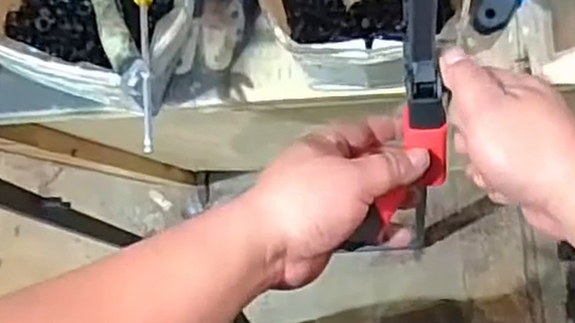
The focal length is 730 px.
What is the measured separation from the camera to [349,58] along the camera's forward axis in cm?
53.5

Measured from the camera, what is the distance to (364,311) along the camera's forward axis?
1305 millimetres

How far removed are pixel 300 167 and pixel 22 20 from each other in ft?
1.05

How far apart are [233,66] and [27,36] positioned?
0.17 metres

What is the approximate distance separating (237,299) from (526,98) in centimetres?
20.0

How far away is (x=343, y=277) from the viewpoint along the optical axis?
131.7 cm

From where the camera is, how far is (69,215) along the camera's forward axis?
0.99 metres

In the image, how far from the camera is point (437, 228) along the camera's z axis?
1315 millimetres

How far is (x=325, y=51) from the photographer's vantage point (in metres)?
0.54

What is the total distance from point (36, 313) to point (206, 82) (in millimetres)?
326

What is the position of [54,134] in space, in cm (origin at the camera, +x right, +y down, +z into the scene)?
(-26.1, -3.1, 86.6)

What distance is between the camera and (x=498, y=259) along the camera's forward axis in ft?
4.22

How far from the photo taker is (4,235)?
4.768 ft

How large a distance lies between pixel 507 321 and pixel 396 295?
0.20 meters

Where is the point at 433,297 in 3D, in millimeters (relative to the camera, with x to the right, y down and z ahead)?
(265, 247, 1301)

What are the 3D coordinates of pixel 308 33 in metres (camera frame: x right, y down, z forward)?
(0.019, -0.108, 0.612)

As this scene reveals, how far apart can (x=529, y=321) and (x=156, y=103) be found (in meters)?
0.90

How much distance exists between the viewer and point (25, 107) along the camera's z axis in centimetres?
65.9
